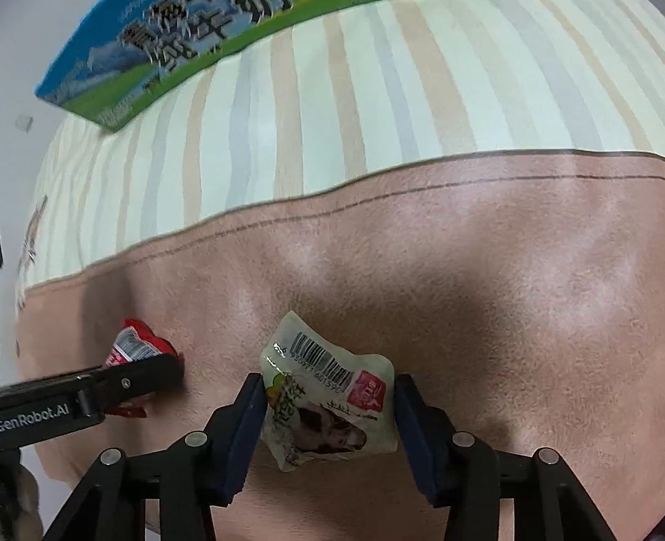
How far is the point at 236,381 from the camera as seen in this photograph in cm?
14.5

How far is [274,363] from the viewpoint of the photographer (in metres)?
0.11

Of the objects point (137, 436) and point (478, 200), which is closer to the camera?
point (478, 200)

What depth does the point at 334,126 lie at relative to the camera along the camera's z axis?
0.14m

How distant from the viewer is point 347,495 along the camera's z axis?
0.12 metres

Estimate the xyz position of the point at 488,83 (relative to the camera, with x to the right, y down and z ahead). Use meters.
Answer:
(0.074, -0.092, 0.110)

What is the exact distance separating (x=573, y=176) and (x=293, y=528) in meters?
0.24

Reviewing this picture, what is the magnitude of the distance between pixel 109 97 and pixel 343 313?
257 mm

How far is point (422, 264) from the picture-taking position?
0.12 m

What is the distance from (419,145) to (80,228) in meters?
0.31

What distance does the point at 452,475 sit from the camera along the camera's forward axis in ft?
0.19

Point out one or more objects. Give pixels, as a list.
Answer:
- red packet (135, 345)
- clear white snack packet (331, 402)

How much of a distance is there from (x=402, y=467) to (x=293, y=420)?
5.8 cm

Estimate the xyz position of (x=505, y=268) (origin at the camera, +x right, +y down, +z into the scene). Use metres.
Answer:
(0.068, -0.002, 0.105)

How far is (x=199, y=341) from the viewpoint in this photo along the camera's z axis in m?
0.15

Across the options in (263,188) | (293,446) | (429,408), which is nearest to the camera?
(429,408)

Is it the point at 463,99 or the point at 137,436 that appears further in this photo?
the point at 137,436

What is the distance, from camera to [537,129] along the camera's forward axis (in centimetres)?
10.1
